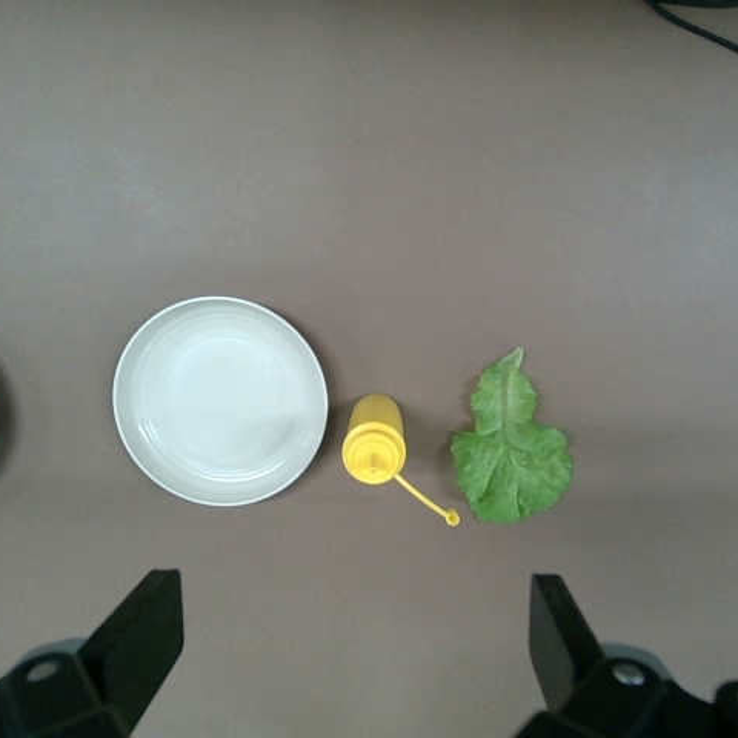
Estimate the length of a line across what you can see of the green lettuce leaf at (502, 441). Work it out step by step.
True span: about 13.6 cm
Edge pixels: (477, 390), (535, 510)
Span in pixels = sqrt((535 - 477)^2 + (510 - 390)^2) = 133 px
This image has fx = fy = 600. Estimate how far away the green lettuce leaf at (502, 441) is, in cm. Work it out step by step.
Distance from the camera = focal length * true span / span in pixels = 600 * 13.6 / 133 = 61.4 cm
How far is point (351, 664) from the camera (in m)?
0.617
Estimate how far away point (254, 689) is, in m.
0.617
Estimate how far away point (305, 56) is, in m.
0.534
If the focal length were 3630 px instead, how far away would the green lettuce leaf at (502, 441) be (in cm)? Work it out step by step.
Distance from the camera = focal length * true span / span in pixels = 3630 * 13.6 / 133 = 371.2 cm
